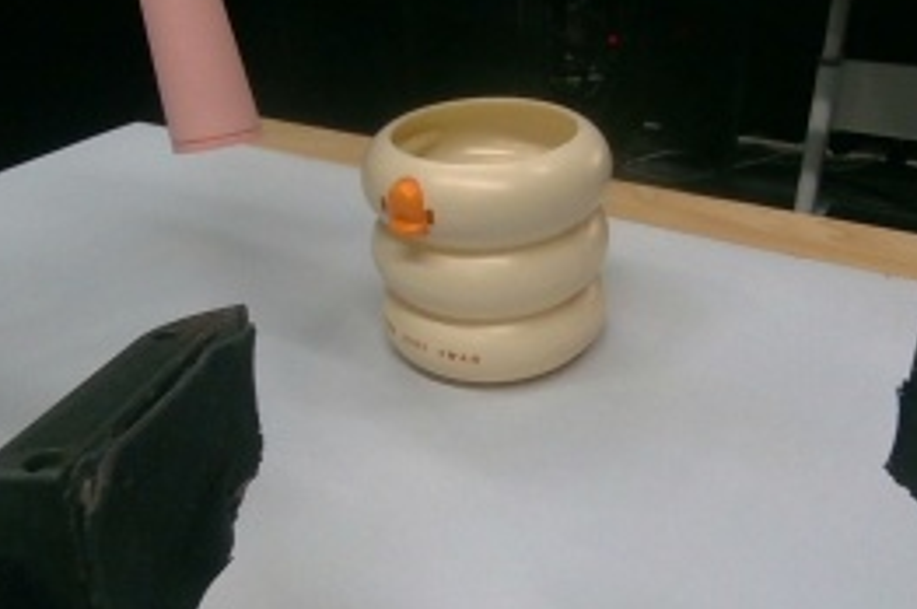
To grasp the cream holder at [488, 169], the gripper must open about 9.7 cm.
